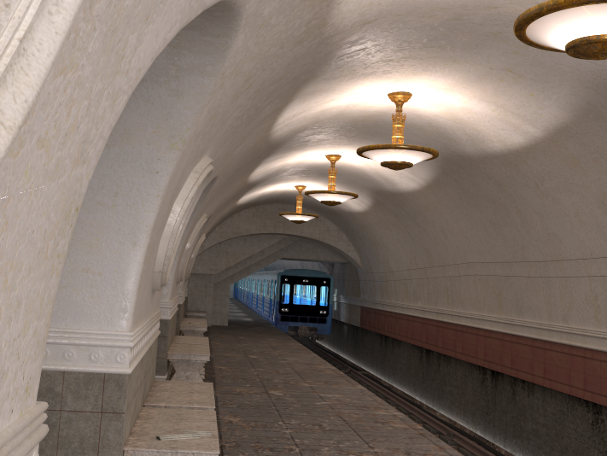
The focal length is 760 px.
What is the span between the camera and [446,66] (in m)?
8.15

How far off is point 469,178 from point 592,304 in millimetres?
2865

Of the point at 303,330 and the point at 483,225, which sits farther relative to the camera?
the point at 303,330

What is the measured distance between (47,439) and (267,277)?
28434 mm

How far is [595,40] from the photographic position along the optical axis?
444 cm

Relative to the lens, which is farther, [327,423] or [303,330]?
[303,330]

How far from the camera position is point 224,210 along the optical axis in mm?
18379

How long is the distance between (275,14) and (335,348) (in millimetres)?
25847

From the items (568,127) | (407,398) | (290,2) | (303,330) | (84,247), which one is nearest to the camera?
(290,2)

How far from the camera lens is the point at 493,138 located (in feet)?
33.2

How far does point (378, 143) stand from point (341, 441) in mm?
5927

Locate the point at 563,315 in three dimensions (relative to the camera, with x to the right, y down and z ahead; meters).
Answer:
(3.69, 1.24, 11.00)

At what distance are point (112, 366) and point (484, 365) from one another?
10.3 m

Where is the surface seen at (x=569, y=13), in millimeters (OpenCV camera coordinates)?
(1517, -1225, 4340)

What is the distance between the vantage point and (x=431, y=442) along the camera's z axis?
26.9 ft

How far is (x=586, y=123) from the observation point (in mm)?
8231

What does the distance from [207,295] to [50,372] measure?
796 inches

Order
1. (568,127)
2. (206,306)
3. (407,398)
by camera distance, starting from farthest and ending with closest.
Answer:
(206,306), (407,398), (568,127)

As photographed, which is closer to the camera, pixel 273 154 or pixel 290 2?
pixel 290 2

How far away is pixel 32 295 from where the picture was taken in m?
1.79

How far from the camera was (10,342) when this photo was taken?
1656 millimetres

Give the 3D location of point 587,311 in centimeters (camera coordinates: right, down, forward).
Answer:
(378, 110, 1030)

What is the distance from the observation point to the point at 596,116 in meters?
7.98
